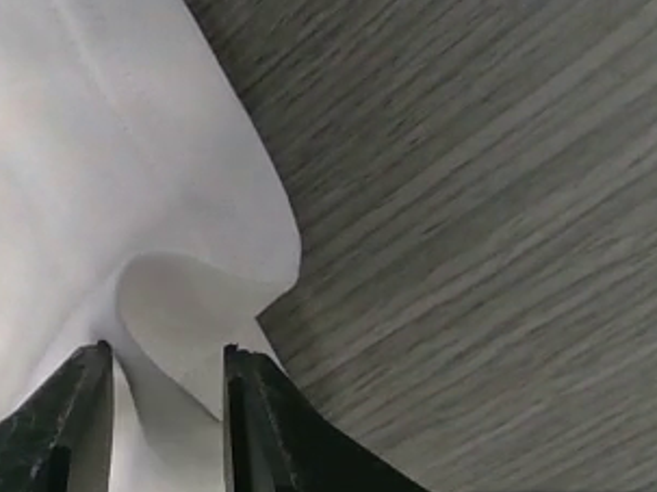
how far is the spot at 538,412 from the spot at 98,59 in real life
Options: 14 in | 4 in | 6 in | 9 in
4 in

Find the depth of the spot at 213,419.
Options: 3 in | 1 in | 7 in | 14 in
7 in

What is the distance between the camera and the spot at 430,131?
Options: 22 in | 6 in | 11 in | 3 in
6 in

How far does the spot at 603,389 lie from the point of view of this shot?
Options: 2 in | 3 in | 6 in
6 in

